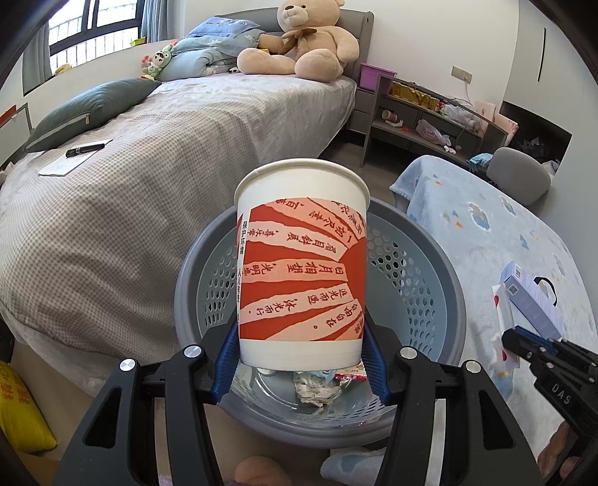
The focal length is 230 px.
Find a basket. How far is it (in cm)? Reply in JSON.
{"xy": [414, 294], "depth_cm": 24.9}
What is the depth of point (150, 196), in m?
0.292
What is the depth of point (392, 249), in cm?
27.0
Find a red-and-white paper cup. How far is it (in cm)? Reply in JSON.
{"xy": [302, 240], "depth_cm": 9.1}
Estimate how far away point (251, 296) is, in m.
0.092
